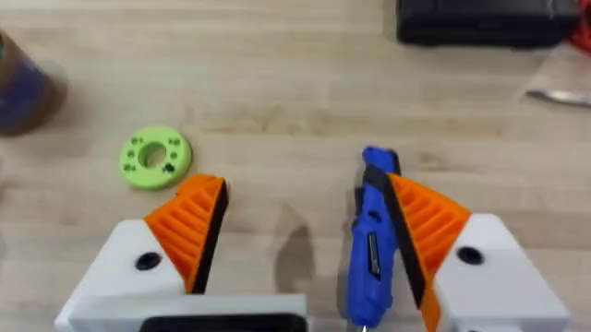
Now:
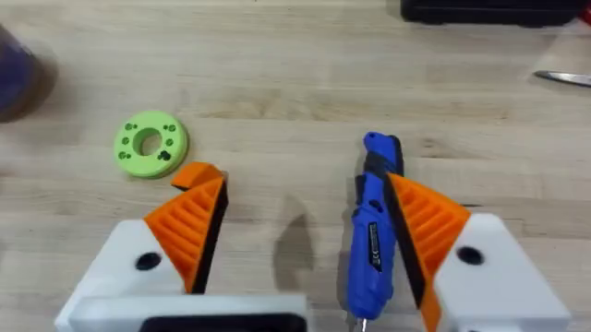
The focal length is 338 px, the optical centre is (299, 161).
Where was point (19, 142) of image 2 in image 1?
[27, 155]
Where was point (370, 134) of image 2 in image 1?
[369, 147]
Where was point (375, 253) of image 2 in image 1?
[374, 261]
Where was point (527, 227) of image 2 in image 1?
[525, 239]
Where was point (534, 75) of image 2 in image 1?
[525, 94]
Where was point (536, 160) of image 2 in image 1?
[531, 174]
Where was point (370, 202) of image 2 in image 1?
[369, 212]
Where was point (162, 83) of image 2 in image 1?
[169, 100]
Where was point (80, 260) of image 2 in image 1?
[81, 271]
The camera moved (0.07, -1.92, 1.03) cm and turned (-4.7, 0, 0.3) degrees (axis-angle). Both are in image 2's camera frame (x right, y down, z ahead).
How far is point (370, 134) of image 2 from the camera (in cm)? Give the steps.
Match in image 1: (369, 147)
Lens distortion: small
Corrected for the turn = (369, 147) rotated by (4.7, 0, -0.3) degrees = (369, 119)
Parallax in y = 119 - 134 = -15 px
Pixels from centre = 119 - 161 = -42 px
Depth = (focal length × move down - pixels from centre × move ahead) / parallax = (338 × (-1.92) - (-42) × 1.03) / (-15) = (-648.96 - (-43.26)) / (-15) = -605.7 / (-15) = 40.4 cm
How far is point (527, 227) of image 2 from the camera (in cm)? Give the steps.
Match in image 1: (525, 239)
Lens distortion: small
Corrected for the turn = (525, 239) rotated by (4.7, 0, -0.3) degrees = (522, 209)
Parallax in y = 209 - 227 = -18 px
Pixels from centre = 209 - 161 = 48 px
Depth = (focal length × move down - pixels from centre × move ahead) / parallax = (338 × (-1.92) - 48 × 1.03) / (-18) = (-648.96 - 49.44) / (-18) = -698.4 / (-18) = 38.8 cm
